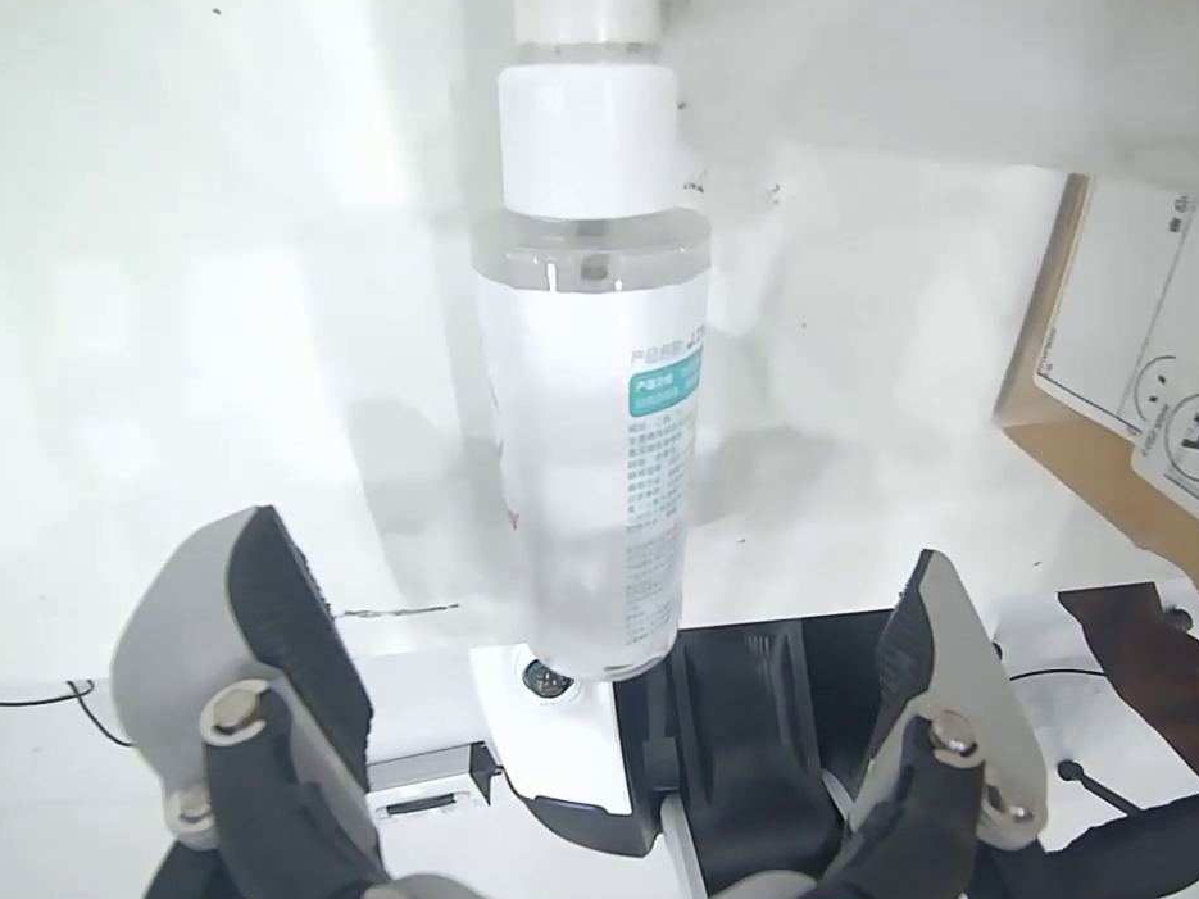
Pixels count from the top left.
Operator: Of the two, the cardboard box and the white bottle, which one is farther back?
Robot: cardboard box
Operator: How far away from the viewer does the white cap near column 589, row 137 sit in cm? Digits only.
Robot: 8.3
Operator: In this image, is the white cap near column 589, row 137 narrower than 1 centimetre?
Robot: No.
